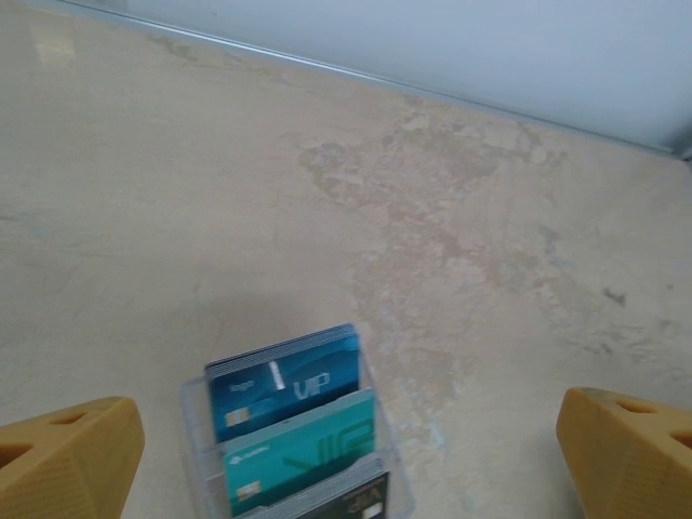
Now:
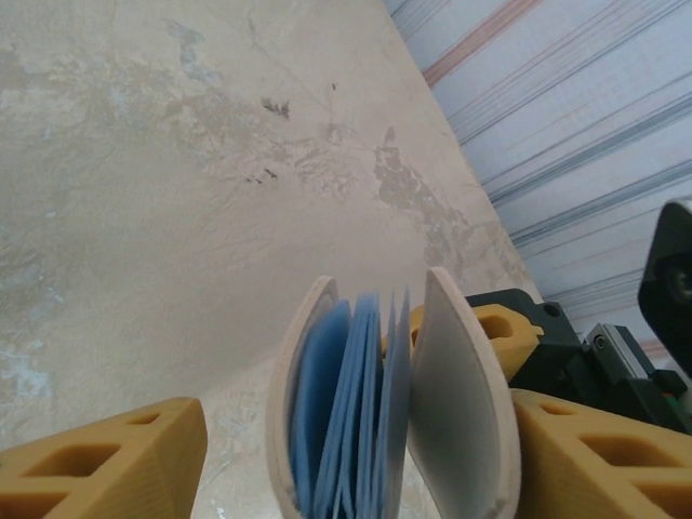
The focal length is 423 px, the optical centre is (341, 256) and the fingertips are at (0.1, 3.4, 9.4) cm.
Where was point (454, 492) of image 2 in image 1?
out of view
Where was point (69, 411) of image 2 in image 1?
[452, 469]
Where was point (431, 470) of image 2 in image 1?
out of view
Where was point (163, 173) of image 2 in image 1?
[527, 327]
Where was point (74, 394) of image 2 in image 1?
[456, 458]
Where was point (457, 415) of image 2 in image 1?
out of view
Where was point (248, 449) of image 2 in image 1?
out of view
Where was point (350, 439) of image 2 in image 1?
out of view
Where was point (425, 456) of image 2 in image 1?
out of view
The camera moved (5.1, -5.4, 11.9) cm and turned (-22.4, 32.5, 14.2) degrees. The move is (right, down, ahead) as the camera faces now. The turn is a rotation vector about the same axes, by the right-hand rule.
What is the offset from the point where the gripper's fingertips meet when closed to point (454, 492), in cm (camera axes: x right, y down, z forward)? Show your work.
In image 1: out of view, so can't triangulate
Estimated depth ≈ 10.0 cm
Right of the camera = (x - centre x) * depth / focal length = (454 - 341) * 10.0 / 423 = 2.7 cm
Down from the camera = (y - centre y) * depth / focal length = (492 - 256) * 10.0 / 423 = 5.6 cm
Offset = (right, down, depth) - fingertips = (2.7, 5.6, 10.0) - (0.1, 3.4, 9.4) = (2.6, 2.2, 0.6) cm
Between the fingers? no
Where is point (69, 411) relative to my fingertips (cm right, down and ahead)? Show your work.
In image 1: (452, 469)
Lens distortion: small
With the camera's turn undone = (452, 469) rotated by (22.4, -32.5, -14.2) degrees = (231, 285)
Disparity in x = 231 - 69 = 162 px
Pixels from centre = 231 - 341 = -110 px
Depth = (focal length * move right - pixels from centre * move ahead) / disparity = (423 * 5.1 - (-110) * 11.9) / 162 = (2157.3 - (-1309)) / 162 = 3466.3 / 162 = 21.4 cm
Right of the camera ≈ -14.0 cm
Down from the camera ≈ 7.9 cm
Offset = (right, down, depth) - fingertips = (-14.0, 7.9, 21.4) - (0.1, 3.4, 9.4) = (-14.1, 4.5, 12.0) cm
Between the fingers? no
